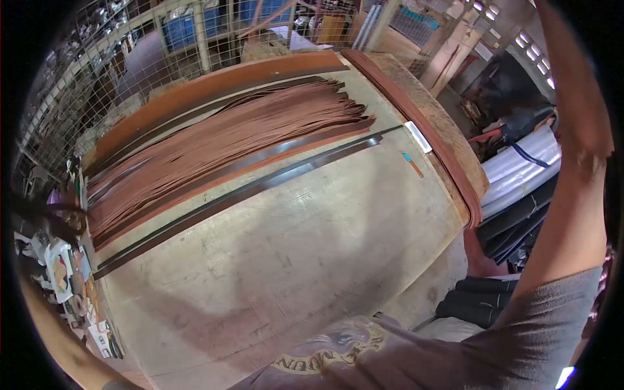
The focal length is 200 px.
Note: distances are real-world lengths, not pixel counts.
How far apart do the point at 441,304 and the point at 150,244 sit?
2281 millimetres

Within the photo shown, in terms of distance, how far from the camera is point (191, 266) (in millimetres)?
487

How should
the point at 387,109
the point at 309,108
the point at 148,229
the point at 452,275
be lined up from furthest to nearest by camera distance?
the point at 452,275 → the point at 387,109 → the point at 309,108 → the point at 148,229

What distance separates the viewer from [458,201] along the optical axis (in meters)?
0.81

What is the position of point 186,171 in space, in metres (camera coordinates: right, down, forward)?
(-0.414, -0.100, 0.546)

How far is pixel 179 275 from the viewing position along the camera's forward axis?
18.41 inches

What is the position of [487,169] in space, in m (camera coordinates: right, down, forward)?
(1.864, -0.354, 1.531)

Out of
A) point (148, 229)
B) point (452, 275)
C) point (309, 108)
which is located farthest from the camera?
point (452, 275)

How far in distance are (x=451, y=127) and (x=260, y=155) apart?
3.879 feet

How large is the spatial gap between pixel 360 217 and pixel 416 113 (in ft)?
2.41

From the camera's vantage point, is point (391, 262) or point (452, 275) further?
point (452, 275)

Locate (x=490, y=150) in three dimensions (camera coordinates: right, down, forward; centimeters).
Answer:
(211.5, -62.1, 164.1)

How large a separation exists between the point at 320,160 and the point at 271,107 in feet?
0.92

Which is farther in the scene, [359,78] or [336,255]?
[359,78]

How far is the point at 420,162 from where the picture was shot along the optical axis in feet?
2.64

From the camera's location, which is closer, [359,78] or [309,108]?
[309,108]

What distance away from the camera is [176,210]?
533mm

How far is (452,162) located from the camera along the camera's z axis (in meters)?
0.90

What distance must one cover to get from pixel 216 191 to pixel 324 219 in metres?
0.36

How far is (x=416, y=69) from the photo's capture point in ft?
5.44

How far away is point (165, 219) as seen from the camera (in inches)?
20.23

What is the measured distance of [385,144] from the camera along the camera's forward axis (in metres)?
0.79

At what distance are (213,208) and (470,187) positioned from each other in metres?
1.23
